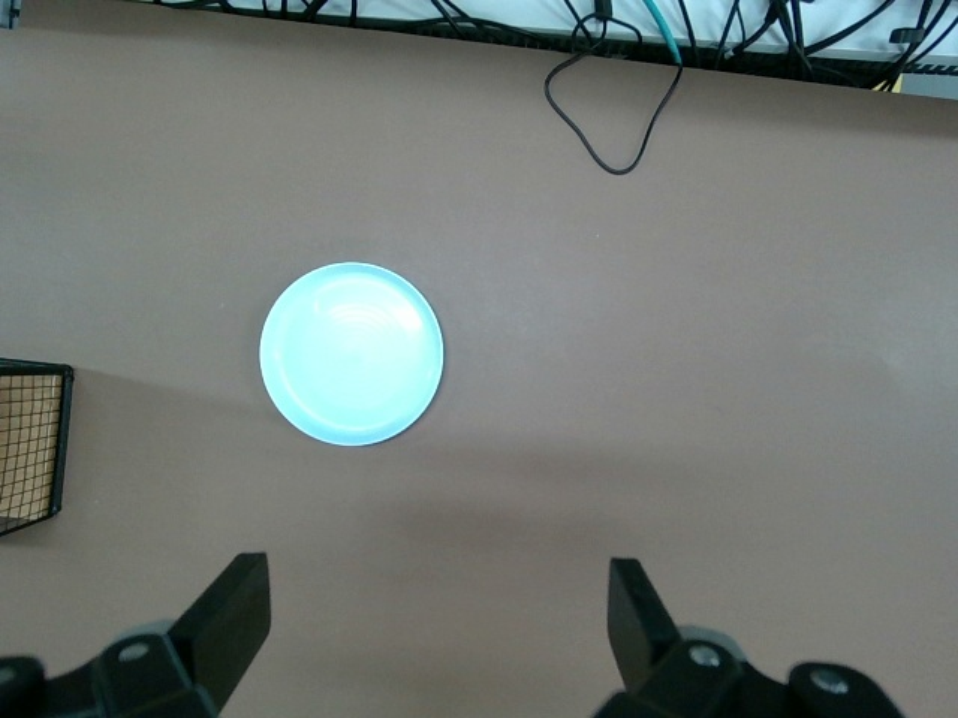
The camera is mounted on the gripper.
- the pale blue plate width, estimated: 7 inches
